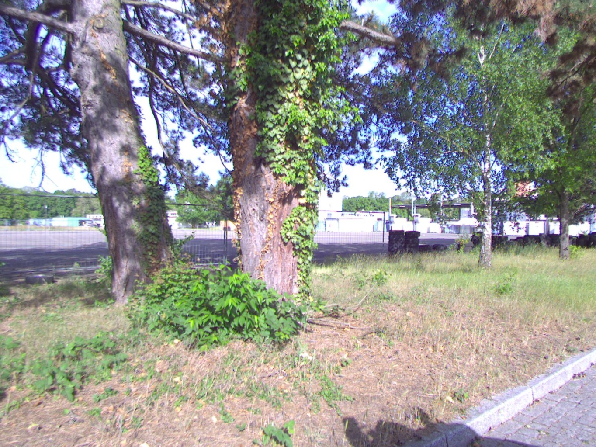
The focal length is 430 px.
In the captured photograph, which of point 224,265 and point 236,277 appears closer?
point 236,277

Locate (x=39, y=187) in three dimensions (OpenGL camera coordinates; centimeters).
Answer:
(-677, 92, -1145)

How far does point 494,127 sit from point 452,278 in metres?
6.44

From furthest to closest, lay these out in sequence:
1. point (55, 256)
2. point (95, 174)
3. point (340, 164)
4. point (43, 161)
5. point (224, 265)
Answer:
1. point (55, 256)
2. point (340, 164)
3. point (43, 161)
4. point (95, 174)
5. point (224, 265)

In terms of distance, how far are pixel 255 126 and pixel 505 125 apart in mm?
11207

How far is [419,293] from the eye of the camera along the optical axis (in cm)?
738

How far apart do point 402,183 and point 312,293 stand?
778cm

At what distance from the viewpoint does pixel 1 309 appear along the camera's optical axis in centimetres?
597

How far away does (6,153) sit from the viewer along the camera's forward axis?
387 inches

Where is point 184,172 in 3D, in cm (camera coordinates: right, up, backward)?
(-295, 126, -1135)

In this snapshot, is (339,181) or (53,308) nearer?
(53,308)

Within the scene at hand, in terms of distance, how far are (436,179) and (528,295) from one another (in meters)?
7.43

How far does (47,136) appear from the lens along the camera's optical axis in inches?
451

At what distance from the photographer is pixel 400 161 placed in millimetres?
12857

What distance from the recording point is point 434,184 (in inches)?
525

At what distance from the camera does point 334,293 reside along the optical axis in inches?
267

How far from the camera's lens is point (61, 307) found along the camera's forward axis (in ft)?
19.1

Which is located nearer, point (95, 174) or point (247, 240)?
point (247, 240)

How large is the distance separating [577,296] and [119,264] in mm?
7224

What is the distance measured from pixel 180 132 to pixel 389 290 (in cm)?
758

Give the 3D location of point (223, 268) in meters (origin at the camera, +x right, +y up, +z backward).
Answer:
(-0.73, -0.43, -4.27)

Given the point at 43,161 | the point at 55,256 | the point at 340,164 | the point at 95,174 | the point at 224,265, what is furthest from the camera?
the point at 55,256

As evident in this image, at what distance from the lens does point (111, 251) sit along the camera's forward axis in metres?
5.87
